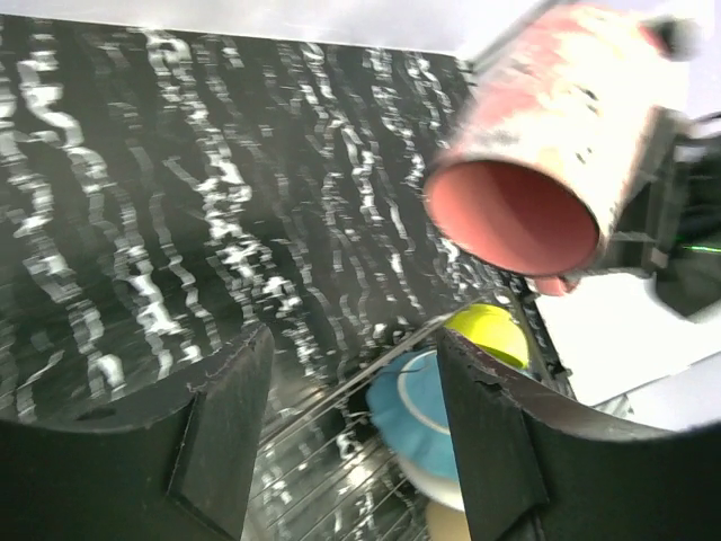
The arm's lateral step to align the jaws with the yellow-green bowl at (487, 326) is 144 millimetres right.
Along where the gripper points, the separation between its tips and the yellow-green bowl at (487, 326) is 200 millimetres.
